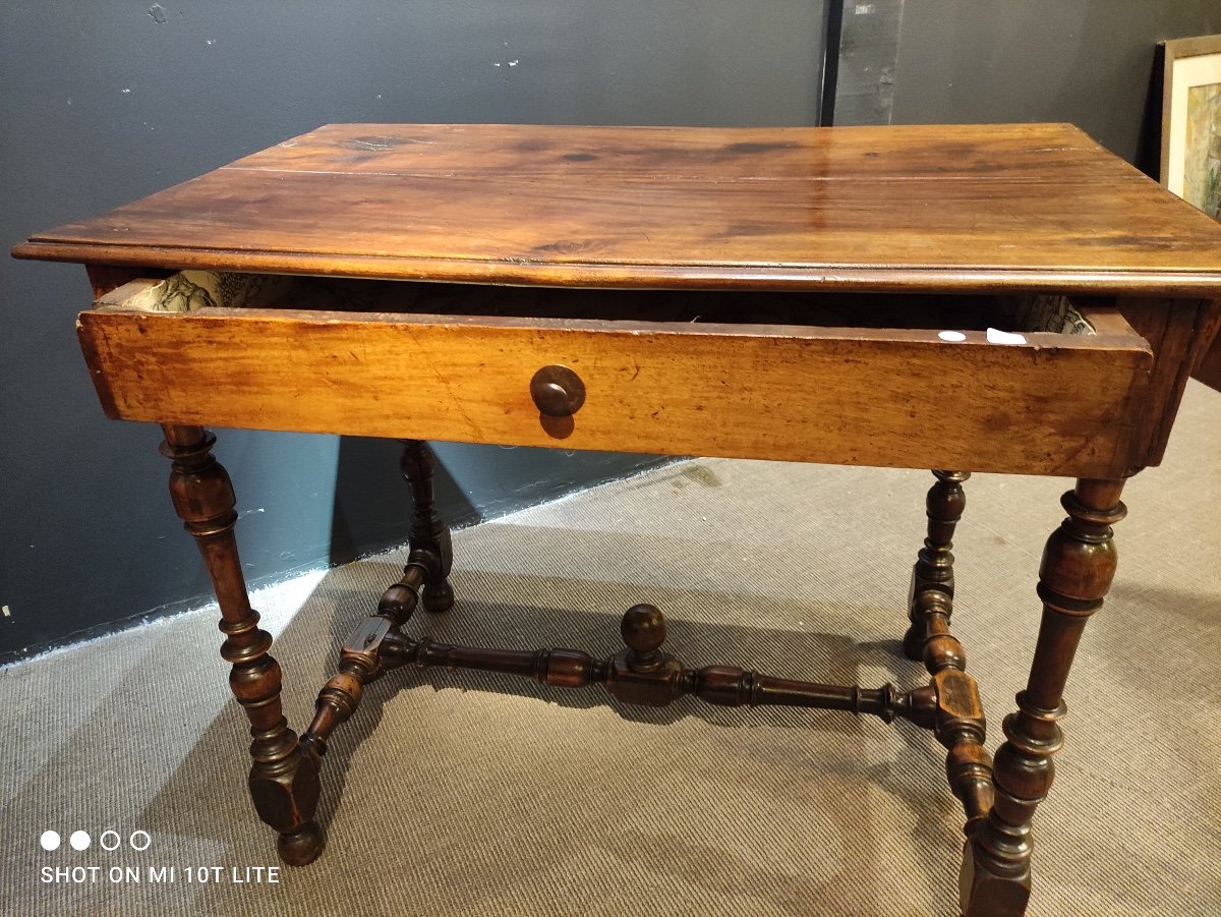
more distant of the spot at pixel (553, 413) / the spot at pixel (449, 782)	The spot at pixel (449, 782)
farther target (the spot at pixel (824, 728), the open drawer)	The spot at pixel (824, 728)
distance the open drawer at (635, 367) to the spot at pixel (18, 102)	0.8 m
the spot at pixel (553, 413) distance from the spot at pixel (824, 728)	0.6 m
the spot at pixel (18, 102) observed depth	1.4 m
